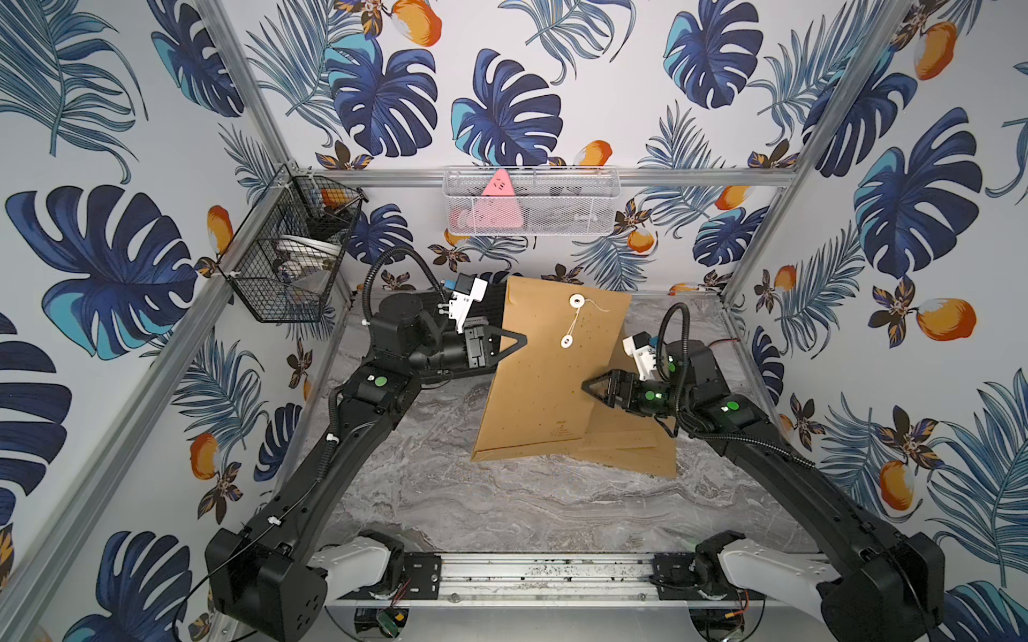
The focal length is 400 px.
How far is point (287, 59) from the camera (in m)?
0.776
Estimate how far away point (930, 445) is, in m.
0.641
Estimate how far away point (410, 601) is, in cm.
73.3
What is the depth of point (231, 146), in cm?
77.6
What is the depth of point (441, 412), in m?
0.988
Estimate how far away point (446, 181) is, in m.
0.933
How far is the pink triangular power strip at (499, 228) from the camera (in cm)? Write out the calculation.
True size ≈ 9.6 cm
Edges: (478, 228), (520, 228)
Apparent size = 520 − 478 = 42 px
Depth = focal length × true size / apparent size = 400 × 9.6 / 42 = 91.4 cm
